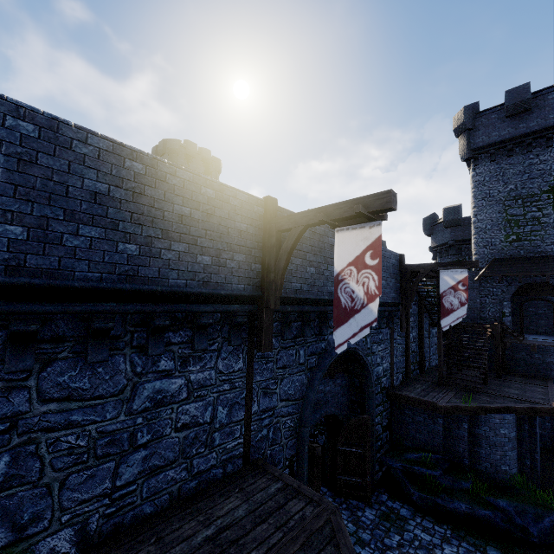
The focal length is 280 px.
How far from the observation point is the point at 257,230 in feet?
23.4

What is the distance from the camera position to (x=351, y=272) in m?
5.97

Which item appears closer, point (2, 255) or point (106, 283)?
point (2, 255)

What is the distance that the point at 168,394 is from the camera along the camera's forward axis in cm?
579

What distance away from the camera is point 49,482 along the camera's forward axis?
437cm

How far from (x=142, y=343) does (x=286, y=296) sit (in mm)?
3845

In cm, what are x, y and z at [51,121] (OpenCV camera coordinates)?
(-337, -232, 414)

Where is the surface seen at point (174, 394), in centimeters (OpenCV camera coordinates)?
(-218, 249, 589)

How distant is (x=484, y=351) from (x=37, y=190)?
1983cm

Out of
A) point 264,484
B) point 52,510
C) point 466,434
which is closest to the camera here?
point 52,510

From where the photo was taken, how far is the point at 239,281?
663 centimetres

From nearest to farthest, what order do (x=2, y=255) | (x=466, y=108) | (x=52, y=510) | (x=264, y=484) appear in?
(x=2, y=255) → (x=52, y=510) → (x=264, y=484) → (x=466, y=108)

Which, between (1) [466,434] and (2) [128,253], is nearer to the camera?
(2) [128,253]

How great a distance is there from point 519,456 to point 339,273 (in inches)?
552

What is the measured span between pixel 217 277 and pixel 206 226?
3.75 ft

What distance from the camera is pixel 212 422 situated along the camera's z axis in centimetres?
654

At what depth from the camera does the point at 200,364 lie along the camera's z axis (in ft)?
20.9

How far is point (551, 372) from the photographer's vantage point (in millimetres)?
17438

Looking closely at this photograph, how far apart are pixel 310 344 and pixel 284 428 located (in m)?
2.66

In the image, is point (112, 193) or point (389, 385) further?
point (389, 385)

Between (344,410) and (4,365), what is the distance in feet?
40.2

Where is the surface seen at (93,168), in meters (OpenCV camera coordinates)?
(-2.98, -1.77, 4.52)

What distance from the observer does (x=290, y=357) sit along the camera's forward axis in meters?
8.69
